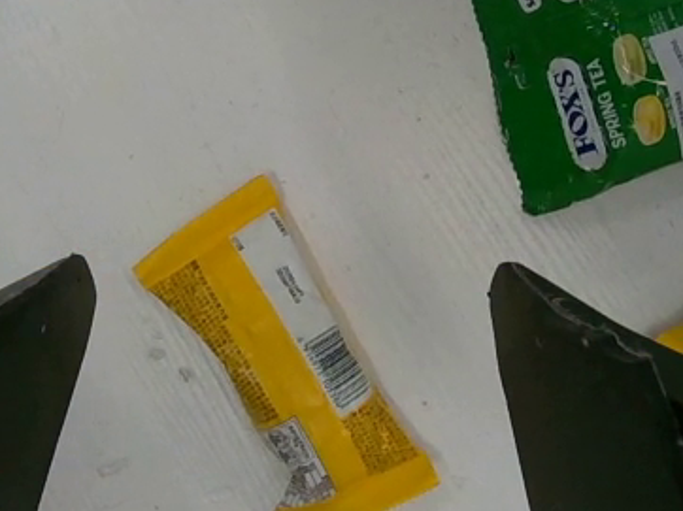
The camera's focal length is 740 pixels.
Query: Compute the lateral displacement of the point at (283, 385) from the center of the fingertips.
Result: It's 0.8 centimeters to the left.
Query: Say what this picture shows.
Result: Two dark gripper fingers are positioned over a white surface holding a yellow wrapped bar, with part of a green Fox's Spring Tea packet at the top right and a bit of something yellow at the right edge.
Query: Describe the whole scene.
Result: A yellow packaged bar lies on a scuffed white surface with its printed back and barcode facing up, between two dark gripper fingers. A green Fox's Spring Tea packet is partly visible in the top right corner. A bit of something yellow also shows at the right edge, beside the right finger.
